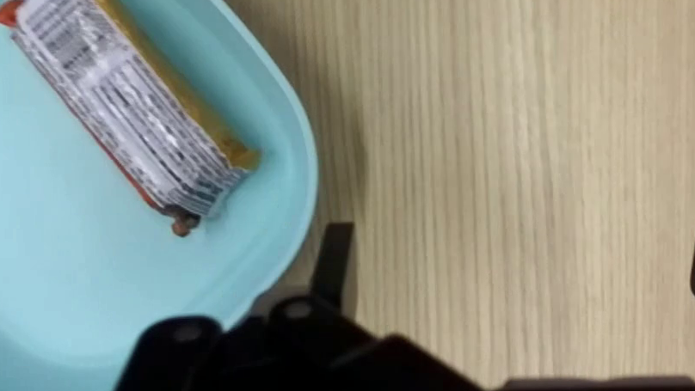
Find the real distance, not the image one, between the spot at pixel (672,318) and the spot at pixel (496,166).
4.0 in
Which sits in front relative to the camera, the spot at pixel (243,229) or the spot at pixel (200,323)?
the spot at pixel (200,323)
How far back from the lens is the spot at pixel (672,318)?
10.4 in
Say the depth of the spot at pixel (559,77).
10.4 in
